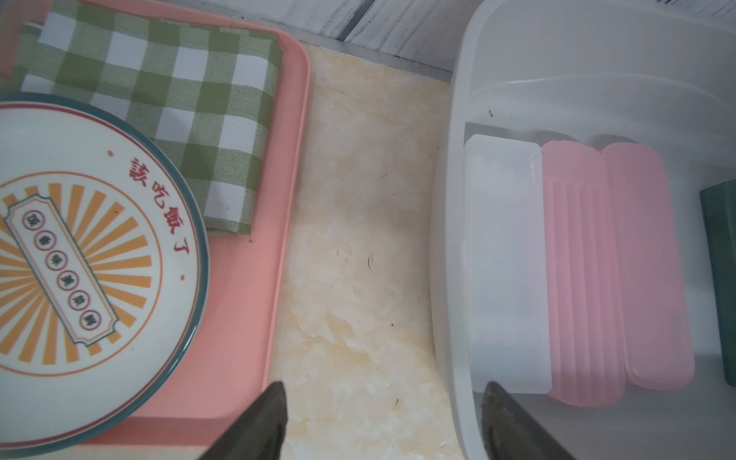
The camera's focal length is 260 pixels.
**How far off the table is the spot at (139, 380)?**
2.0 centimetres.

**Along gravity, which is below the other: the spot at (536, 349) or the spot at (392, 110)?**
The spot at (392, 110).

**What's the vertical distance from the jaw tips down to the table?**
11.4 centimetres.

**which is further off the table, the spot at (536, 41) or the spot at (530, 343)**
The spot at (536, 41).

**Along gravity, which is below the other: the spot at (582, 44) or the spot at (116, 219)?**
The spot at (116, 219).

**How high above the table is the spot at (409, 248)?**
0.0 centimetres.

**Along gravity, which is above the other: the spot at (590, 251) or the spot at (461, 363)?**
The spot at (461, 363).

